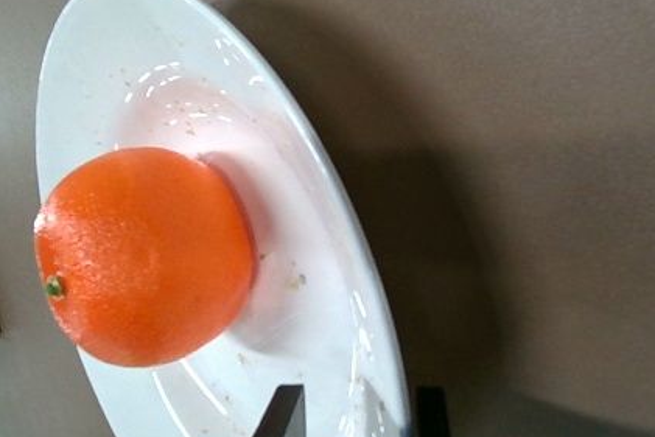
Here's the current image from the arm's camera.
Prompt: If someone accidentally deleted half the image and the orange at pixel (145, 252) survived, which half went, right or left?
Response: Right.

Prompt: Which image half, left or right, should the arm drop a lid in so it is on the other side from the orange at pixel (145, 252)?
Response: Right.

